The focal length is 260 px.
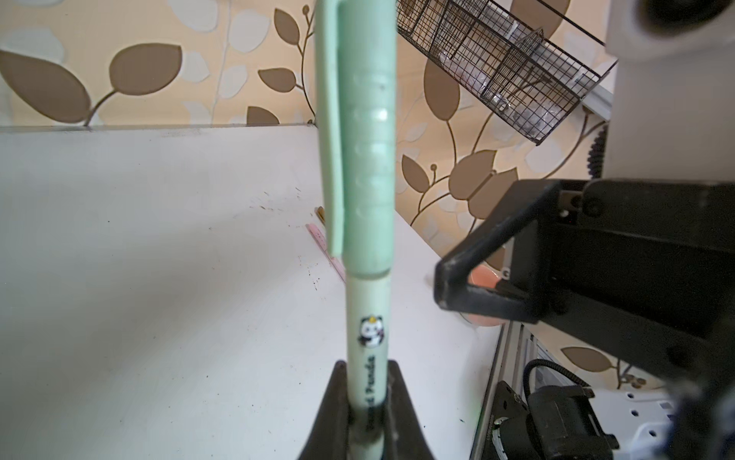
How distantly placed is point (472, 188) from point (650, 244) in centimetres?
56.1

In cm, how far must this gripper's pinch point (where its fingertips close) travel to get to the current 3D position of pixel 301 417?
26.1

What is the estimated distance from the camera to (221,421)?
0.850ft

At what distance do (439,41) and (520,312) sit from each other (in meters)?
0.529

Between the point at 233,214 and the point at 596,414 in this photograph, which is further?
the point at 233,214

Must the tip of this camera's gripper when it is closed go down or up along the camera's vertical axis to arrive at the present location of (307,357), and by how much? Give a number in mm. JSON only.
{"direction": "down", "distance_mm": 107}

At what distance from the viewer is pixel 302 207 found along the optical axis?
512mm

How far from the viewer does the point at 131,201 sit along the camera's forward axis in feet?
1.159

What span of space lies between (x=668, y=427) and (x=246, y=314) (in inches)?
19.37

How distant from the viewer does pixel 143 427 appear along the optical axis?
23.0 centimetres

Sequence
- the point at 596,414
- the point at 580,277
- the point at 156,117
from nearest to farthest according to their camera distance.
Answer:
the point at 580,277 → the point at 596,414 → the point at 156,117

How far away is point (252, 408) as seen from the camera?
0.912 feet

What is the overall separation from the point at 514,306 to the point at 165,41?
58.4cm

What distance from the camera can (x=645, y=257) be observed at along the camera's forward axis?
0.323ft

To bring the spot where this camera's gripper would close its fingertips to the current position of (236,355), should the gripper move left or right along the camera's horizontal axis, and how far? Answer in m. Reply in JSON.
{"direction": "left", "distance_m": 0.153}

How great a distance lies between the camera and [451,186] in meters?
0.655

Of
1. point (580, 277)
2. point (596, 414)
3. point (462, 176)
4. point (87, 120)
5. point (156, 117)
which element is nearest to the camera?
point (580, 277)

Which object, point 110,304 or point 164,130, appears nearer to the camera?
point 110,304

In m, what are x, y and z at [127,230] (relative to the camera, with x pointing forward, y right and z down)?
(0.326, -0.306, 0.002)

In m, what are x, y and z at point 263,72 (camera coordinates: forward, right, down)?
(0.567, -0.231, -0.325)

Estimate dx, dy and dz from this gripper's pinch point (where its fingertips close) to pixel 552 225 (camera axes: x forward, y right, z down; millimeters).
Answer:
(26, 88, -53)

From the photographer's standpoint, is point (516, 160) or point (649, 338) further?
point (516, 160)

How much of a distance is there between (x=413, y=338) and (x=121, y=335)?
1.271 feet

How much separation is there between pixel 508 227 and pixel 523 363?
592mm

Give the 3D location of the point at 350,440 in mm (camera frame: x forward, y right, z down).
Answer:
(75, -5, 58)

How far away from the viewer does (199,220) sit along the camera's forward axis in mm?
385

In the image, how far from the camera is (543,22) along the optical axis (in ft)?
1.509
